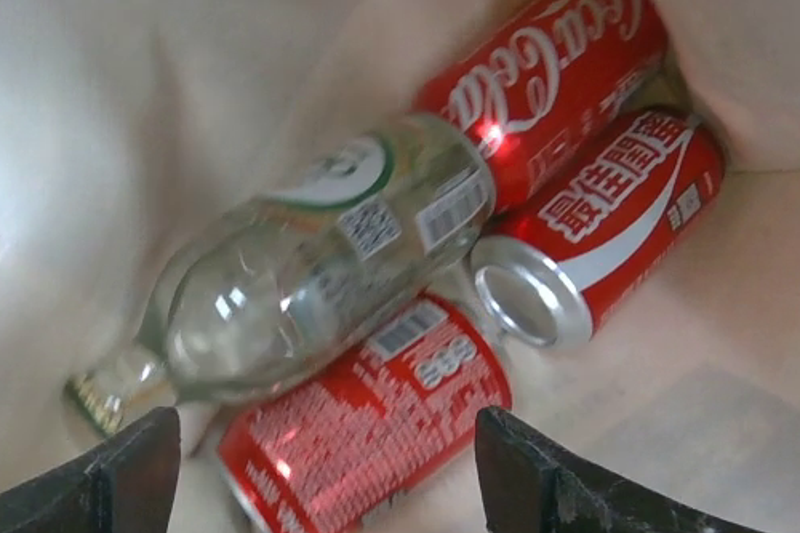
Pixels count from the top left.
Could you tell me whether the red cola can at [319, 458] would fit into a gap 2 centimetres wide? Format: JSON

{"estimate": false}

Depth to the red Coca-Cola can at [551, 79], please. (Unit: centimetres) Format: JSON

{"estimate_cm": 25.1}

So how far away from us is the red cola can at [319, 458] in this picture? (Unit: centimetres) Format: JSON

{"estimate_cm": 21.9}

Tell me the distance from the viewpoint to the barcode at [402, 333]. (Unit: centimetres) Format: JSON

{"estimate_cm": 23.7}

